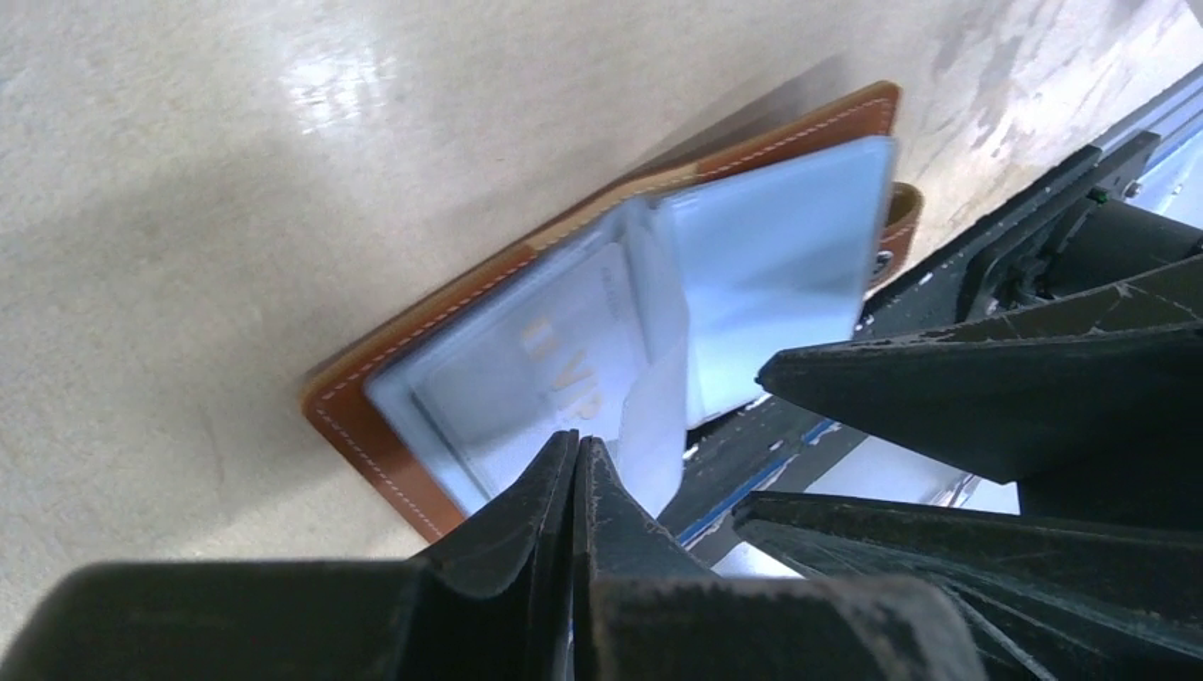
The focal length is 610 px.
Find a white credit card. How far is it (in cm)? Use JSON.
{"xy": [532, 379], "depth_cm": 14.6}
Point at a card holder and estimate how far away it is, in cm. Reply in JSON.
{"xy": [344, 417], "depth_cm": 12.3}
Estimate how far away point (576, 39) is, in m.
0.116
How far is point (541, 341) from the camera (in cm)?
14.1
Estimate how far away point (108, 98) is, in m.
0.079
